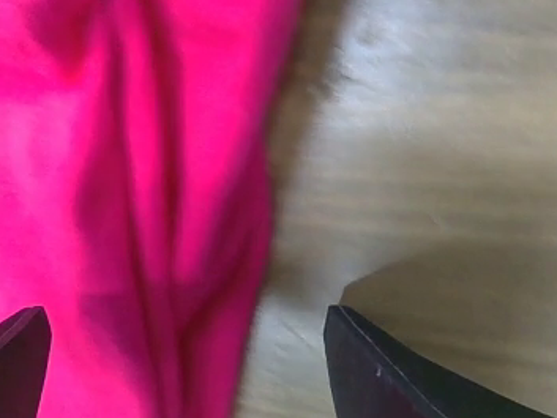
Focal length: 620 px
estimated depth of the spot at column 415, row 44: 13.2 cm
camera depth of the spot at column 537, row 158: 12.9 cm
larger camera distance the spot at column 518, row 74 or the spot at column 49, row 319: the spot at column 49, row 319
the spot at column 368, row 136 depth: 14.0 cm
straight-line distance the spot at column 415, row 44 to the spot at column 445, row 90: 1.1 cm
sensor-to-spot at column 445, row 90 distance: 13.2 cm
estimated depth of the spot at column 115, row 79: 12.8 cm
